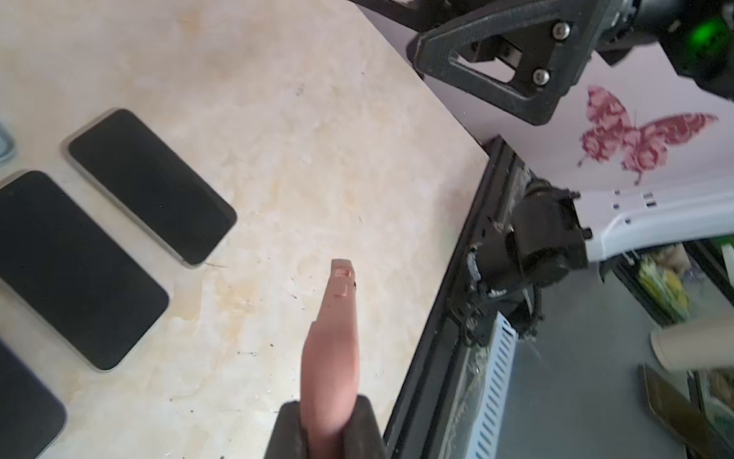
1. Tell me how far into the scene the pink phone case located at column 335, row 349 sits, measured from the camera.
8.9 cm
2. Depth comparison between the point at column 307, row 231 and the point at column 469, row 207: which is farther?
The point at column 469, row 207
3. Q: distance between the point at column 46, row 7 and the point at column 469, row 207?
58.2 cm
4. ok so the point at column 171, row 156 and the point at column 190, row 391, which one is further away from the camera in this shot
The point at column 171, row 156
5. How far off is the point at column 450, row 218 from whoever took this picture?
62.1 cm
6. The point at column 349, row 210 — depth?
50.0 cm
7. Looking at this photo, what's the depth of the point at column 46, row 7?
34.9 cm
